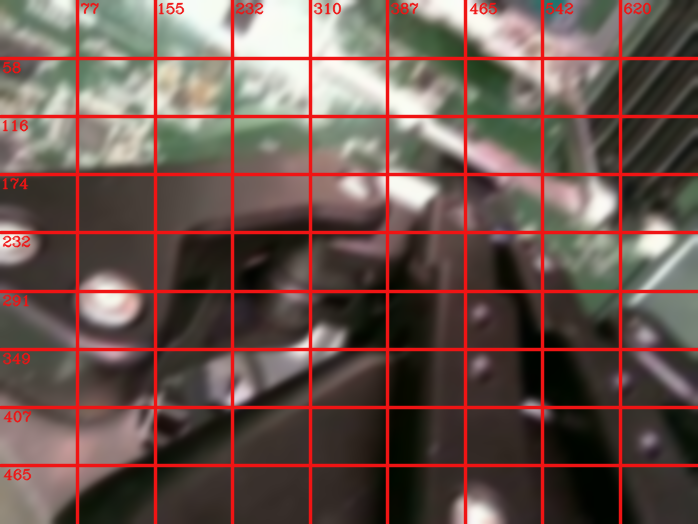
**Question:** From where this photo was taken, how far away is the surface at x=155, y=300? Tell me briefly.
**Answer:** Maybe 7.5cm.

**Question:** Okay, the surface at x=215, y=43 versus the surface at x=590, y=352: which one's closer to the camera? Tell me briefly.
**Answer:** The surface at x=590, y=352 is closer.

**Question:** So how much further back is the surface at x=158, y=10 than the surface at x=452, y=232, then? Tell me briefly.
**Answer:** 7.4cm.

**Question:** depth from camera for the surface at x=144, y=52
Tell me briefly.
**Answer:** The depth is 19.7cm.

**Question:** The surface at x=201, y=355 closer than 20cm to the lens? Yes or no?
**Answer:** yes

